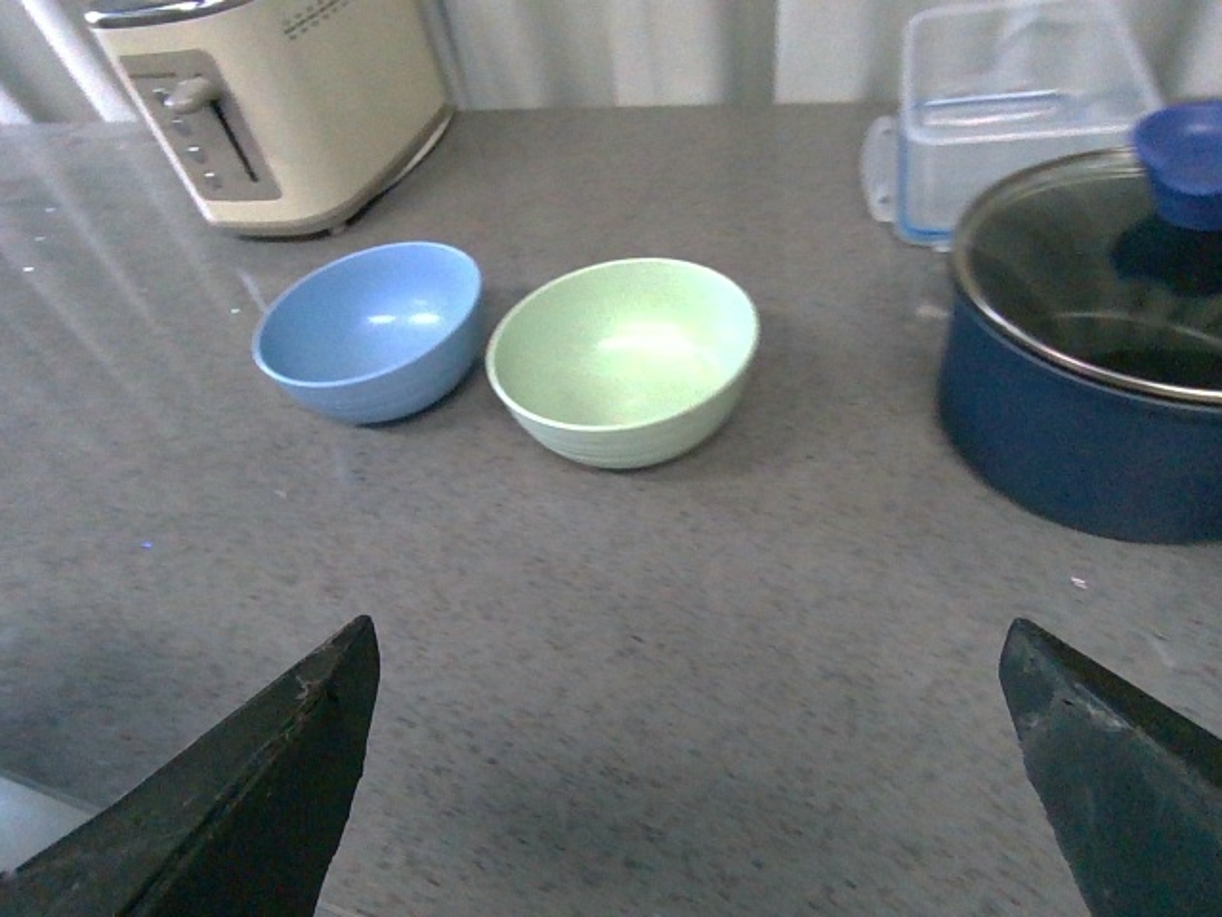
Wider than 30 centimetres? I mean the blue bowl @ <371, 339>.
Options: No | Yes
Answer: No
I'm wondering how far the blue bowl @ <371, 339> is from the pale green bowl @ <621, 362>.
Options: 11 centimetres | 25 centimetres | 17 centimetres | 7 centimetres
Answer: 17 centimetres
